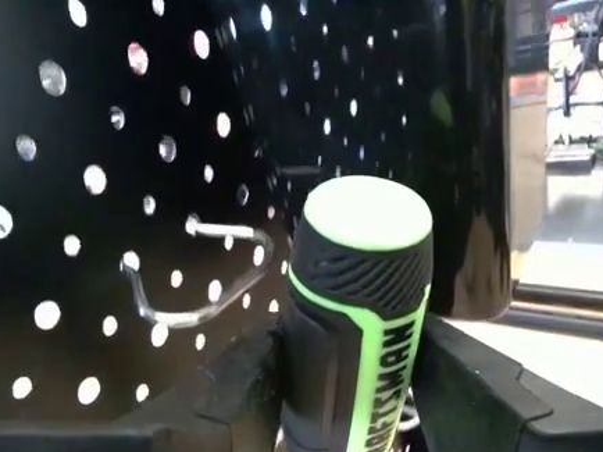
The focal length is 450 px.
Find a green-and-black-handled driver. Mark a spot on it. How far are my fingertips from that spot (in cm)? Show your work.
Where the fingertips would meet: pixel (353, 332), depth ≈ 11.0 cm
Green-and-black-handled driver: pixel (359, 277), depth ≈ 7.6 cm
Forward = object depth − fingertip depth = 7.6 − 11.0 = -3.4 cm
Right of the fingertips ≈ -0.2 cm
Down from the fingertips ≈ -1.5 cm
Distance = √(forward² + right² + down²) = √((-3.4)² + (-0.2)² + (-1.5)²) = 3.7 cm
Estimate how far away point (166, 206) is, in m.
0.14
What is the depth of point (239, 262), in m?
0.17
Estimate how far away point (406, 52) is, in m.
0.11
